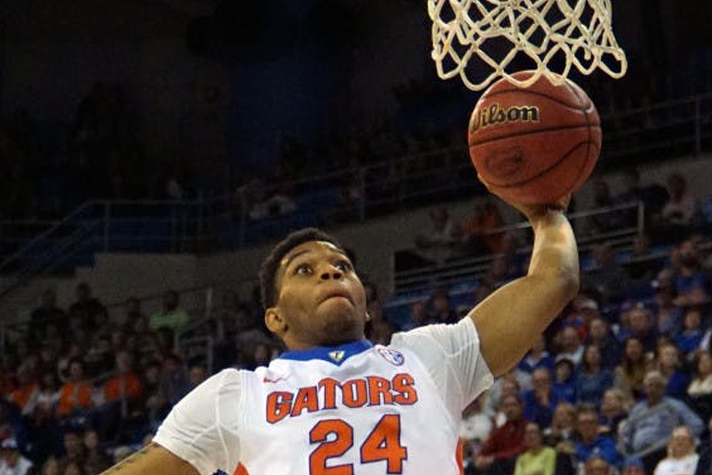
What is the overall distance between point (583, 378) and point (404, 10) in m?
10.3

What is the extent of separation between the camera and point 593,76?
822 inches

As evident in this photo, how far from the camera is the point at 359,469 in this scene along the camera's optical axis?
4439 millimetres

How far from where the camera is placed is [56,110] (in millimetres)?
26239

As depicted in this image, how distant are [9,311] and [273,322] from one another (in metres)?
19.2

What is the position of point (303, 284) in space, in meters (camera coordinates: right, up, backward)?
(-0.12, -0.10, -4.67)

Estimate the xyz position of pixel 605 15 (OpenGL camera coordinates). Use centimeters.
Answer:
(76, 67, -643)

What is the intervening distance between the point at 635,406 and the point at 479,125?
896cm

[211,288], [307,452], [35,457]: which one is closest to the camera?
[307,452]

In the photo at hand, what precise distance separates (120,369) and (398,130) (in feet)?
17.6

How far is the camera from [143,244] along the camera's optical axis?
23902mm

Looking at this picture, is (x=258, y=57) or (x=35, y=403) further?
(x=258, y=57)

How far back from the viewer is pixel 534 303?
4.75m

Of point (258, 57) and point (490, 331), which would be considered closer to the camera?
point (490, 331)

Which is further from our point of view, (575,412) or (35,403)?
(35,403)

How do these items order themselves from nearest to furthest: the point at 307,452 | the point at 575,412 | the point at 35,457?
1. the point at 307,452
2. the point at 575,412
3. the point at 35,457

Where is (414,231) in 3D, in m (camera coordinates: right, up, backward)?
(0.59, 0.06, -21.30)

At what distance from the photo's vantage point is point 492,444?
14.6m

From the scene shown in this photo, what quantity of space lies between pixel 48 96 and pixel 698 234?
11.3 meters

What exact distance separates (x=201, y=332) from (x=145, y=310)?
2419 mm

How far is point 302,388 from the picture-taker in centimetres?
456

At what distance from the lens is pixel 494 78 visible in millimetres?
6097

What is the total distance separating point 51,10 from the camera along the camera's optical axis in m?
26.6
